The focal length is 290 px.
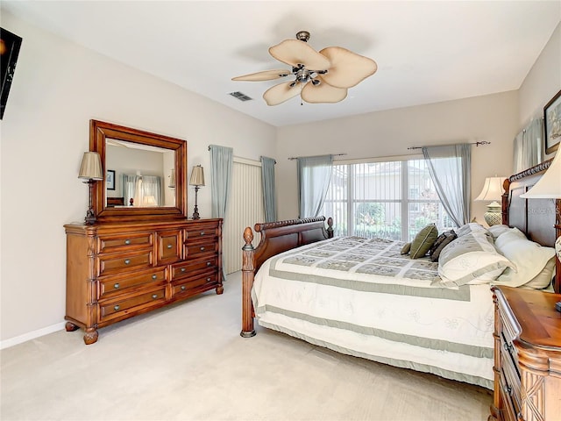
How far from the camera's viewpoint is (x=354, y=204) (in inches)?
215

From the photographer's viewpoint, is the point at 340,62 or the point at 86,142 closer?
the point at 340,62

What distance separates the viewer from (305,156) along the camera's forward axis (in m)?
5.87

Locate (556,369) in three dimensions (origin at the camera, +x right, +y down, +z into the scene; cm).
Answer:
(83, 48, 86)

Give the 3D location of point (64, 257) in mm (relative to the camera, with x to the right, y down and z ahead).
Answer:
(-2169, 471, 2871)

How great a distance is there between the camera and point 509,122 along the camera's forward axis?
4.18 metres

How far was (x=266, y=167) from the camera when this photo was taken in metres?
5.81

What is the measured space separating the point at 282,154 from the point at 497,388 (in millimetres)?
5222

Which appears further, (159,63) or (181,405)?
(159,63)

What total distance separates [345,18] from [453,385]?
118 inches

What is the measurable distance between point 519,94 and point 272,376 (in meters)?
4.87

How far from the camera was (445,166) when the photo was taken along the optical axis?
4562mm

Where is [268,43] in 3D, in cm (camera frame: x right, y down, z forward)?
(-12, -170, 292)

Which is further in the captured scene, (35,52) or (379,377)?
(35,52)

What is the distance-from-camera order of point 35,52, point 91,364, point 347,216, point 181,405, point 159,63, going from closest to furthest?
point 181,405 < point 91,364 < point 35,52 < point 159,63 < point 347,216

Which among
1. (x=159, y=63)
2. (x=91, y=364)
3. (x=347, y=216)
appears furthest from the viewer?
(x=347, y=216)

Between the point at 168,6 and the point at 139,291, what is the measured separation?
266 cm

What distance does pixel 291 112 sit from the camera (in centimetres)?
525

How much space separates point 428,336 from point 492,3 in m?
2.66

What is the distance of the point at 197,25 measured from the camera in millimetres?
2643

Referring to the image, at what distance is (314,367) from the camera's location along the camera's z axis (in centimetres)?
219

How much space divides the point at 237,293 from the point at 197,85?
9.74ft

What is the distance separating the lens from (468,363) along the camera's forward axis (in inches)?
70.3
